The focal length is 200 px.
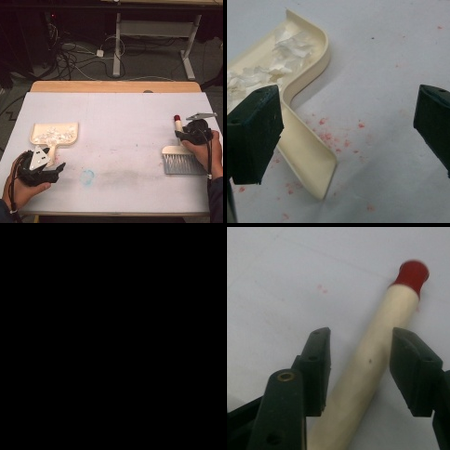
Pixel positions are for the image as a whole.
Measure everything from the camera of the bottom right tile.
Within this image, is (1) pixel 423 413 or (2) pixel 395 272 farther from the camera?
(2) pixel 395 272

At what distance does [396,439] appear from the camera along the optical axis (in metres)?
0.111

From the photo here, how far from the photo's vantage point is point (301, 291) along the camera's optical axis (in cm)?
15.4

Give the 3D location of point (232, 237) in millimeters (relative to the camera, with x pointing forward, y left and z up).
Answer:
(177, 92, 88)

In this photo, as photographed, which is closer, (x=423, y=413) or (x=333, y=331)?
(x=423, y=413)

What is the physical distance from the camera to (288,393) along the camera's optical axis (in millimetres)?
61

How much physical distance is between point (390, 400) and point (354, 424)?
2.7cm

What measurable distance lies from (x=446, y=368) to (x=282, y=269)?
142 mm

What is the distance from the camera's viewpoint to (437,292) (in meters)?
0.155

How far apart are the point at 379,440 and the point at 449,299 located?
4.51 inches

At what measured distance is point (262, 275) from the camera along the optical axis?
6.28 inches

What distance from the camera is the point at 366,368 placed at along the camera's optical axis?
11.4 centimetres

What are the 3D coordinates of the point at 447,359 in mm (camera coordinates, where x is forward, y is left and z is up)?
(131, -72, -14)

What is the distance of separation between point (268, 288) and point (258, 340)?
1.71 inches

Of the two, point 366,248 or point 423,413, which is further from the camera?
point 366,248

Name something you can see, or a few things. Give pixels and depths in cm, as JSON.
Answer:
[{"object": "cream handle", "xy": [371, 362], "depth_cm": 10.5}]

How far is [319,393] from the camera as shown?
2.97 inches

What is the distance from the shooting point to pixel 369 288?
15.6cm
